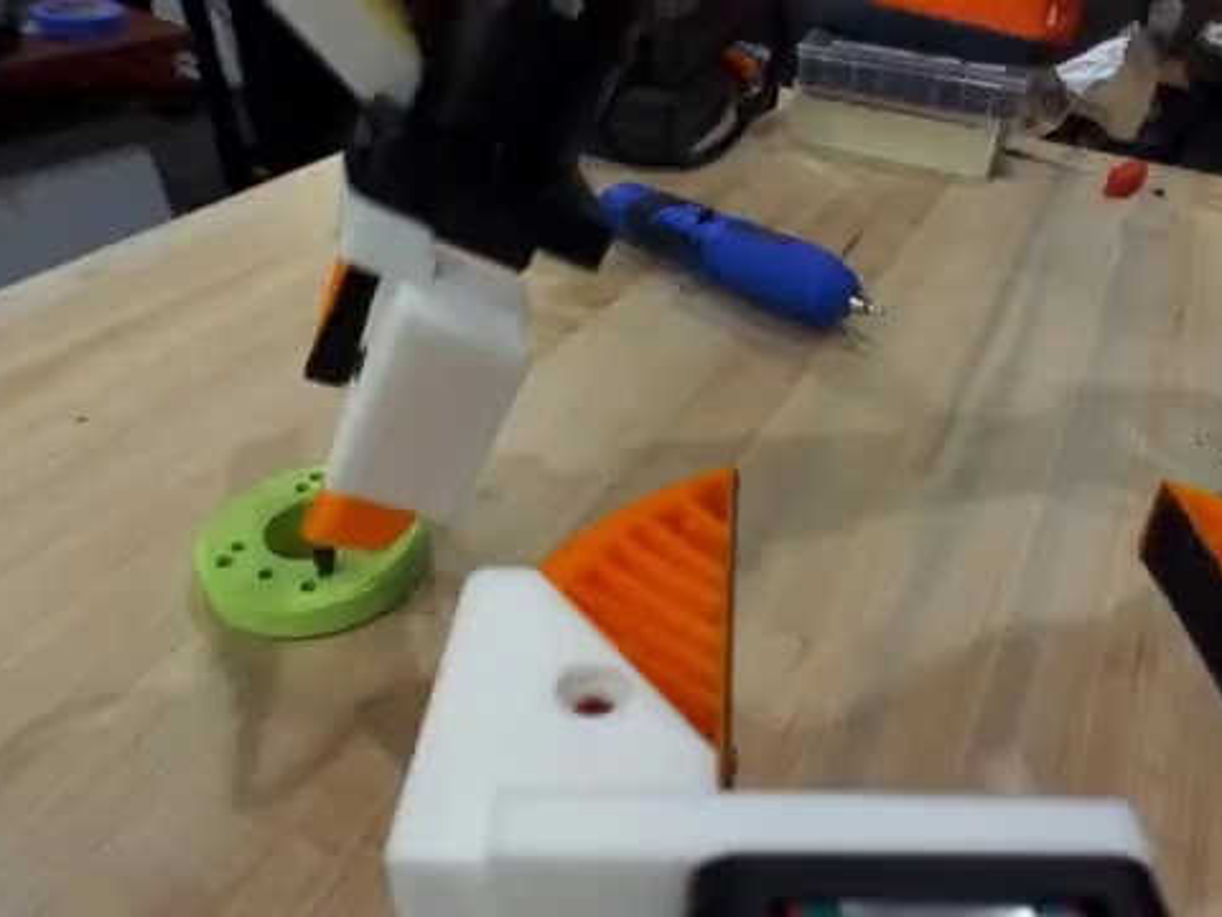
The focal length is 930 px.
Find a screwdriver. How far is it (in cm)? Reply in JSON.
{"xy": [780, 271], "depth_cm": 56.8}
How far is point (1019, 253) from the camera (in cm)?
69.5
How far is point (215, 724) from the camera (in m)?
0.329
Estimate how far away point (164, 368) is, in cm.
50.4
